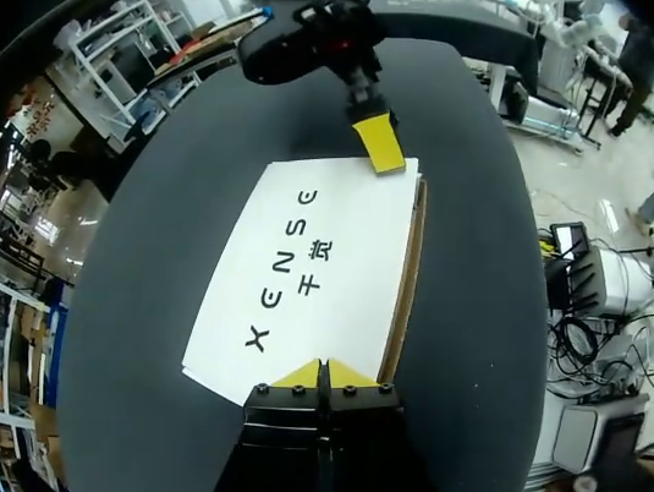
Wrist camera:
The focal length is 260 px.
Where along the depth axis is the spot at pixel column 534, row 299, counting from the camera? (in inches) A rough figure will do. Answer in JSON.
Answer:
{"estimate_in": 6}
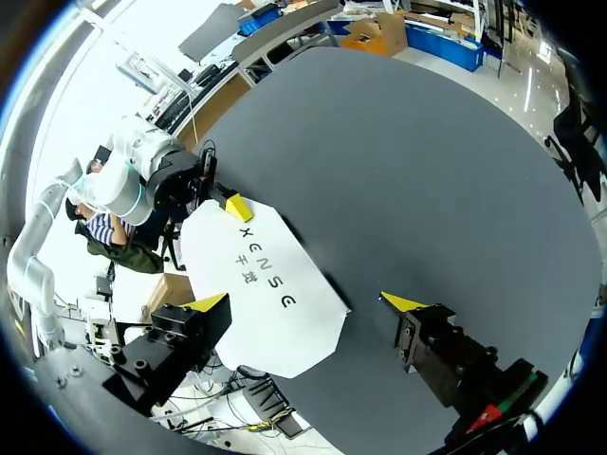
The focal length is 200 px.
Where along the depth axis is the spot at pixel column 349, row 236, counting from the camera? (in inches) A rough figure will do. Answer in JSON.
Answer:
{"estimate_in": 11}
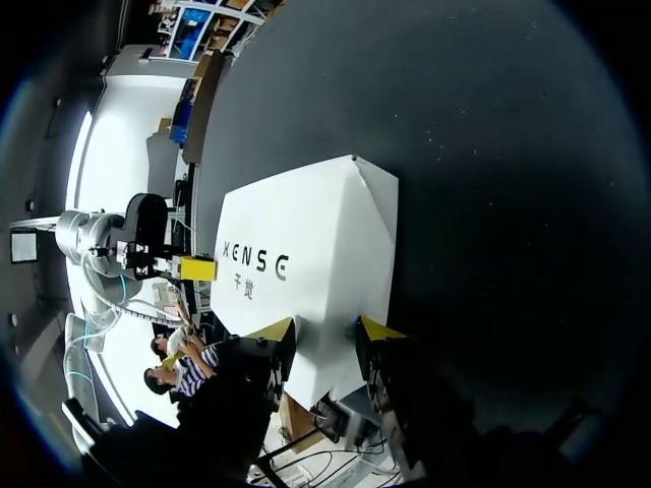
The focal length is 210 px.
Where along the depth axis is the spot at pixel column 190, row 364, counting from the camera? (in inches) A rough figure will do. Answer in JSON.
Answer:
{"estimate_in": 44}
